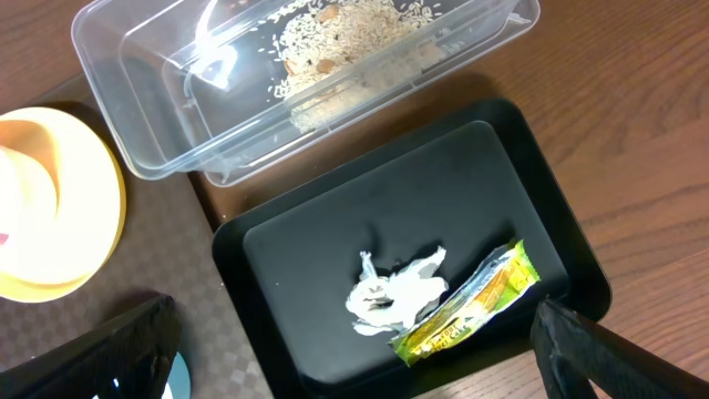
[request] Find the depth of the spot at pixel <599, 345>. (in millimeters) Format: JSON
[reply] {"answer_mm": 70}
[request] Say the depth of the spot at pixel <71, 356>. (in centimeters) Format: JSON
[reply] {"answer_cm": 6.3}
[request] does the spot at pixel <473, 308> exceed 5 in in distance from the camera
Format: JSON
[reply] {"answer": true}
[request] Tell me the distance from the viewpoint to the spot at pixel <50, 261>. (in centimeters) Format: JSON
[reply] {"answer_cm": 35.4}
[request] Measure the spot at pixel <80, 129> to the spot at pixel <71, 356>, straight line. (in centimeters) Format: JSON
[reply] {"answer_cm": 36.5}
